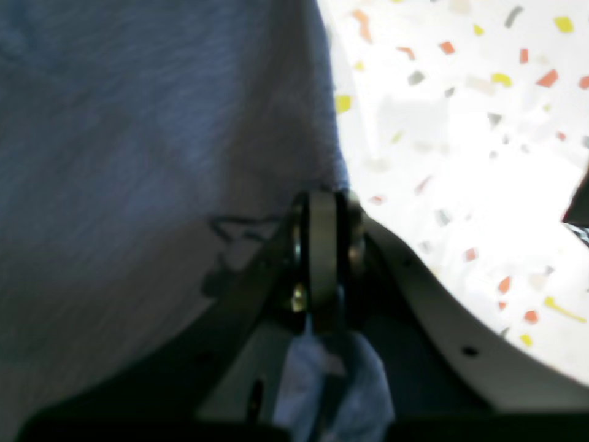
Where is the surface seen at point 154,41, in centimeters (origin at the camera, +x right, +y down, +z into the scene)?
(-6.2, -8.1, 16.0)

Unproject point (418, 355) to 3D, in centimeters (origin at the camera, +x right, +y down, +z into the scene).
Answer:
(2.3, 2.5, 6.1)

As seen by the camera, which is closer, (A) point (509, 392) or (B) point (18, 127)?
(A) point (509, 392)

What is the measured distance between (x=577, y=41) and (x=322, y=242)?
0.688 feet

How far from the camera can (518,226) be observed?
7.03 inches

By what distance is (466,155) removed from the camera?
17.9 cm

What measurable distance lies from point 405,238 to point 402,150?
0.048 meters

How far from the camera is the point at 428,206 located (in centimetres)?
18.0

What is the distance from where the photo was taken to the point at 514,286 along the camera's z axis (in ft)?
0.587

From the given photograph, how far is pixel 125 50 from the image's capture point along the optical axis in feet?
0.523

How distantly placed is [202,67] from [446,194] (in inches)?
5.50

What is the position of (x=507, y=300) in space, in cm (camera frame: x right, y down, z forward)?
(12.2, 4.6, 17.9)

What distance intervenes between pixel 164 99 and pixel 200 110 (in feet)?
0.054

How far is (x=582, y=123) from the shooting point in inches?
6.97

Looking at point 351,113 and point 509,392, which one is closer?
point 509,392

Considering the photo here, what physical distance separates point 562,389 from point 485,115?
0.172 m

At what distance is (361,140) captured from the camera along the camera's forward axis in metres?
0.180

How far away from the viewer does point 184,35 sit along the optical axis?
0.523ft

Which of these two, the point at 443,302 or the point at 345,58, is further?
the point at 345,58

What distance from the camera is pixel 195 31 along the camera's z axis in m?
0.159

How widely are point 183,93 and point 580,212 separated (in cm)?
22.2
